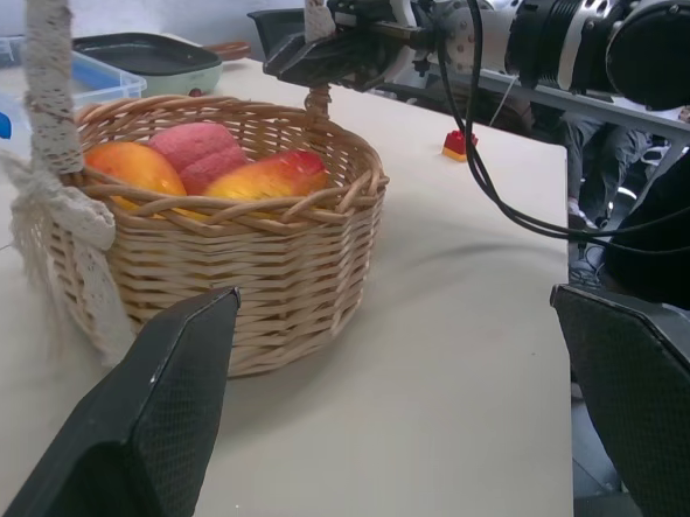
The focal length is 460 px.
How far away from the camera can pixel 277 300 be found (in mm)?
224

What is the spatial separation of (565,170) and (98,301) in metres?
0.635

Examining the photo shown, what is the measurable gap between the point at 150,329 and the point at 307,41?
28.1cm

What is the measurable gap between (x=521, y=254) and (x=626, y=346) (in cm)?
37.0

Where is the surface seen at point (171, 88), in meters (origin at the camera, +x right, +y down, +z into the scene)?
(-0.232, -0.228, 0.616)

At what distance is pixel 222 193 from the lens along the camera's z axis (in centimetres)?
24.6

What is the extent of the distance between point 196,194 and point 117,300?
0.099m

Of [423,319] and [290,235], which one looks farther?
[423,319]

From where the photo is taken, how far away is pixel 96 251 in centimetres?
18.3

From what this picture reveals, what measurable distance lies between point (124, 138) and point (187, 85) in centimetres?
35.7

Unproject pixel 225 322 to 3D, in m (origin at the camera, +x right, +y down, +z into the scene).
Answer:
(-0.024, 0.013, 0.092)

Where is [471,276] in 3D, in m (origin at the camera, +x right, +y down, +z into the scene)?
(0.105, 0.015, 0.383)

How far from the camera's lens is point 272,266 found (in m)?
0.210

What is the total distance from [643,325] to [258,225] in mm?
148

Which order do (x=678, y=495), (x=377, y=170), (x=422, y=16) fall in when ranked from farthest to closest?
(x=422, y=16)
(x=377, y=170)
(x=678, y=495)

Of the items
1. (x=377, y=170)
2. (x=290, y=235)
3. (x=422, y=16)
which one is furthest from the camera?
(x=422, y=16)

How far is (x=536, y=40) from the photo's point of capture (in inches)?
12.97

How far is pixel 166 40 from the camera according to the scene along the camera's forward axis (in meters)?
0.748

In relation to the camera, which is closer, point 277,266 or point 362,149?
point 277,266

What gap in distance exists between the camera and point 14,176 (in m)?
0.186

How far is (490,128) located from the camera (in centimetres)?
73.6

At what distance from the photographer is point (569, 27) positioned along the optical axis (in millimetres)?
316

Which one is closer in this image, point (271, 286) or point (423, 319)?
point (271, 286)
